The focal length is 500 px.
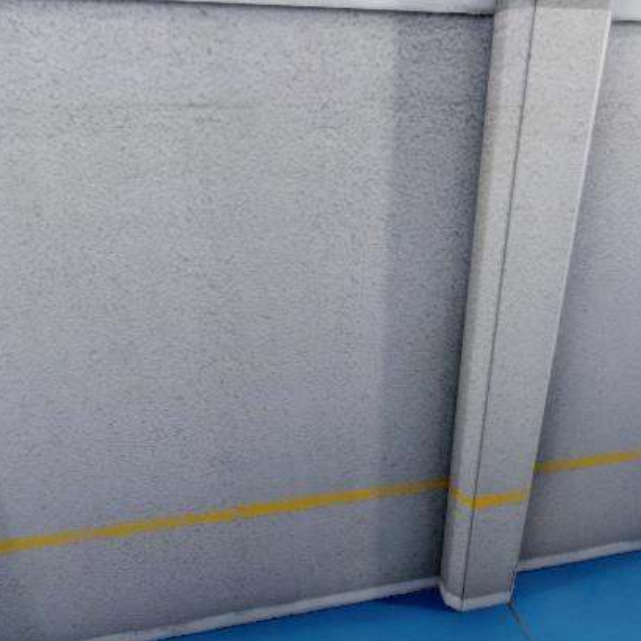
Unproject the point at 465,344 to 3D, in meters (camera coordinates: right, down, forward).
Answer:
(0.93, 0.15, 3.14)

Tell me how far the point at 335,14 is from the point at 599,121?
1.62 meters

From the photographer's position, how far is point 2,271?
2581mm

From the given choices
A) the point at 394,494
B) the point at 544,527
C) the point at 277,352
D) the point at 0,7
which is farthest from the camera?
the point at 544,527

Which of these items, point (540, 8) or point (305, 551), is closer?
point (540, 8)

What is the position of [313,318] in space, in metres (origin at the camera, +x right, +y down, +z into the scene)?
(-0.03, -0.02, 2.95)

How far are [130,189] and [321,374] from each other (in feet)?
4.89

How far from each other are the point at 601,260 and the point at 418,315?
49.2 inches

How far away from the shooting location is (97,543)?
3.32 metres

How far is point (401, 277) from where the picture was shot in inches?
116

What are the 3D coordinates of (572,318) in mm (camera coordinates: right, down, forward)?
(1684, -21, 3245)

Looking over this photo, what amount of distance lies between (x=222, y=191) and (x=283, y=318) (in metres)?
0.79

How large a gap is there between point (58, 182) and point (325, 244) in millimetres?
1360

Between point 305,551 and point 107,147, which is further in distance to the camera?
point 305,551

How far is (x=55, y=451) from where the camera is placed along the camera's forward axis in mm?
3020

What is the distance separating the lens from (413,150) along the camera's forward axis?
2.66 metres

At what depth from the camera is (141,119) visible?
7.88 ft

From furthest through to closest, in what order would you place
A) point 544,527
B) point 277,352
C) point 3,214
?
1. point 544,527
2. point 277,352
3. point 3,214

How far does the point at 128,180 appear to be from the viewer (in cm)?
250

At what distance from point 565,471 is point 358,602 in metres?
1.88

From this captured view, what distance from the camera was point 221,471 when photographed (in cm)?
326

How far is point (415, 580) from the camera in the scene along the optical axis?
396 cm

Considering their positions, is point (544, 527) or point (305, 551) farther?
point (544, 527)
